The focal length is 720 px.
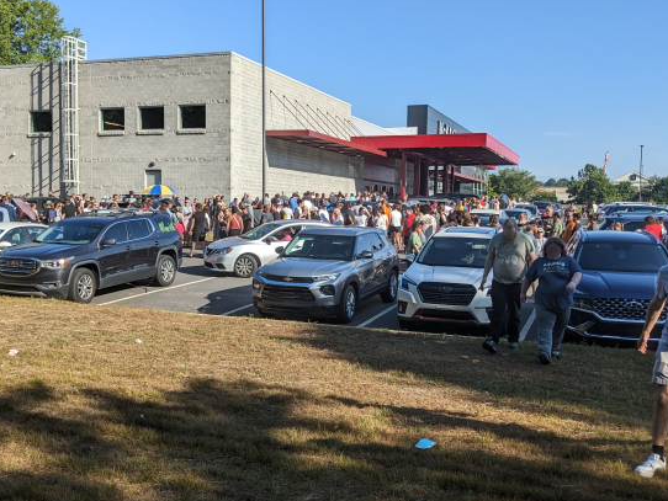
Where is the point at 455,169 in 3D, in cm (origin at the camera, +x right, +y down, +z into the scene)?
(1153, -771, 6915)

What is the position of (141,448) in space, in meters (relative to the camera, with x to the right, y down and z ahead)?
(-1.44, 1.48, 5.26)

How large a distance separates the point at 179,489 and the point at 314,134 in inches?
1130

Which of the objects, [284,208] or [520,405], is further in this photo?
[284,208]

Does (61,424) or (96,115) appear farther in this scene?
(96,115)

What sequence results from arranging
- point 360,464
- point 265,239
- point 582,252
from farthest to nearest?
1. point 265,239
2. point 582,252
3. point 360,464

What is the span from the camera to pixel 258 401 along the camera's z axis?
260 inches

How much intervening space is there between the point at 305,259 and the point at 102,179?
22.4 meters

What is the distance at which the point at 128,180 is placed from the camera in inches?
1284

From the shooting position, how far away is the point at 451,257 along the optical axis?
12322mm

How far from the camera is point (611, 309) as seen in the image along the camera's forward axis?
1011 cm

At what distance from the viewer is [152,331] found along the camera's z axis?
993cm

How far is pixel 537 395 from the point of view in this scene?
722 cm

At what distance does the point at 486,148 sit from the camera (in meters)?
43.5

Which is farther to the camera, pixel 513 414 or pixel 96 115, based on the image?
pixel 96 115

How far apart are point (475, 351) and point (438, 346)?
20.5 inches

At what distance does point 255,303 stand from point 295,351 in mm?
3540

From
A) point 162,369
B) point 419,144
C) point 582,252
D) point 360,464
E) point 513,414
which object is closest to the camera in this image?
point 360,464

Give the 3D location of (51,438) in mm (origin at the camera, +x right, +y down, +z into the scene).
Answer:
(-2164, 1441, 5379)

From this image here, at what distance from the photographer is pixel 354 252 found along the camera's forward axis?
13.2 meters

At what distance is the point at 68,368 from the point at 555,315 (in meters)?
5.58

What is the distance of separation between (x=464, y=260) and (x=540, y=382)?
457 centimetres

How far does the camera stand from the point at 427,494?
4548 millimetres
